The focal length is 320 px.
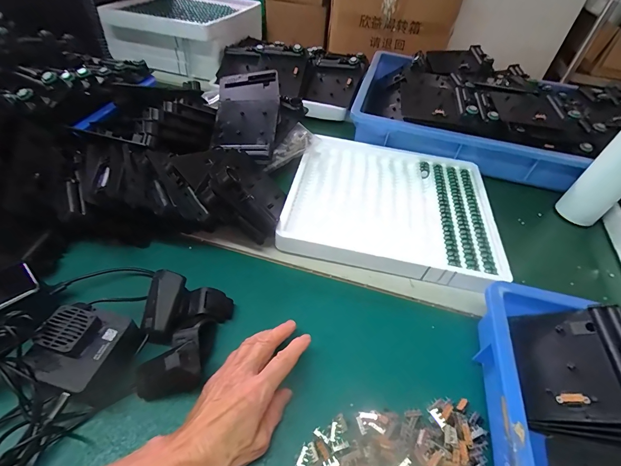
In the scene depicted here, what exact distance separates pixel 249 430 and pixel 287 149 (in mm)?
434

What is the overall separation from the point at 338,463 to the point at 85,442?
0.754ft

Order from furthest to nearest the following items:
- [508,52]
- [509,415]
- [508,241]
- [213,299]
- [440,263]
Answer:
[508,52]
[508,241]
[440,263]
[213,299]
[509,415]

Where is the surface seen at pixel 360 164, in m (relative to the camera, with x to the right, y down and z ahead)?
(0.095, -0.128, 0.611)

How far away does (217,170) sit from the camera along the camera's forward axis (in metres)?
0.419

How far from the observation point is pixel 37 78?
49.0cm

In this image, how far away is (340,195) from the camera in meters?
0.556

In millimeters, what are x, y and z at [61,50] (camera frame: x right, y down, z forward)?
(-504, -370, 659)

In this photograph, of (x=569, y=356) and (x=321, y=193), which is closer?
(x=569, y=356)

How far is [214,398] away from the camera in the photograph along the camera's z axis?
0.938ft

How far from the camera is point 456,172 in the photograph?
608 millimetres

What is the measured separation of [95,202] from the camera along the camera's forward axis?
387 mm

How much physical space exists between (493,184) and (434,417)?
49.9 centimetres

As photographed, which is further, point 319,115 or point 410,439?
point 319,115

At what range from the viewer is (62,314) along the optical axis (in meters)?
0.314

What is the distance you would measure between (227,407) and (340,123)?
62.0 cm

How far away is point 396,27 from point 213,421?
1998 mm

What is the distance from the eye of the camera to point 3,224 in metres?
0.380

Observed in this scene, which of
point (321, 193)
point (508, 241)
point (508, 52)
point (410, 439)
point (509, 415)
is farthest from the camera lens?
point (508, 52)

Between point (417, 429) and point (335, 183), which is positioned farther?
point (335, 183)

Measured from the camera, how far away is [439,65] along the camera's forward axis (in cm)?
83.1

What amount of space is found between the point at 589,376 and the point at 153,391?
0.412 metres

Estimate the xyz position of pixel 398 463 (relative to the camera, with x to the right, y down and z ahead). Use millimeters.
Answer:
(80, 208, 293)
